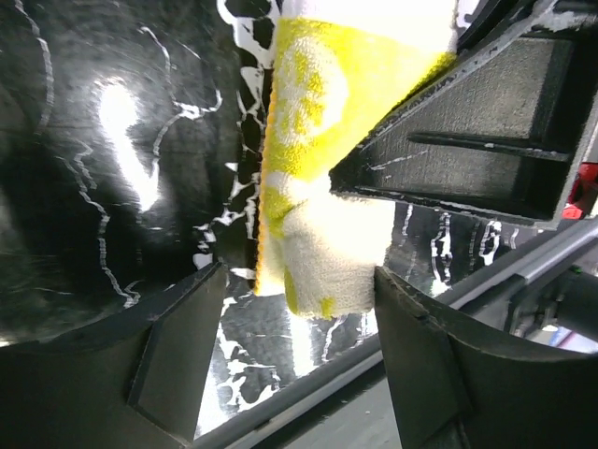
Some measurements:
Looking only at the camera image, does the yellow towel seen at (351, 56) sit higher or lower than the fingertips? Higher
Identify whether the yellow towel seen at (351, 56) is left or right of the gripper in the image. Right
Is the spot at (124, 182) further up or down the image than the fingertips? Up
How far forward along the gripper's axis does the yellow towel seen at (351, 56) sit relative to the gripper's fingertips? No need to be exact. 0.03 m
